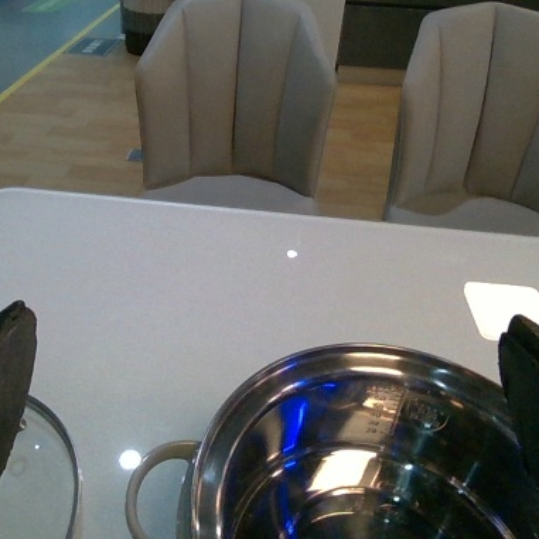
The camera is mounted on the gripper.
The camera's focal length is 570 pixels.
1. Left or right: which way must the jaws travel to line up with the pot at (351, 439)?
right
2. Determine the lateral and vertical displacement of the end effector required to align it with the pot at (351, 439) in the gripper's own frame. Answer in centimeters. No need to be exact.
right 9 and down 27
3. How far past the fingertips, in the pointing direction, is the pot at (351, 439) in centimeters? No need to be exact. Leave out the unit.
18
